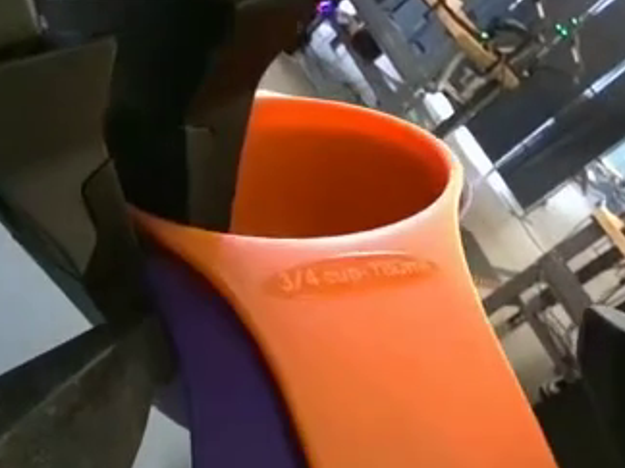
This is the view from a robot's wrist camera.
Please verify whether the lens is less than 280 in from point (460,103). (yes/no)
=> Yes.
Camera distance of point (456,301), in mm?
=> Approximately 105 mm.
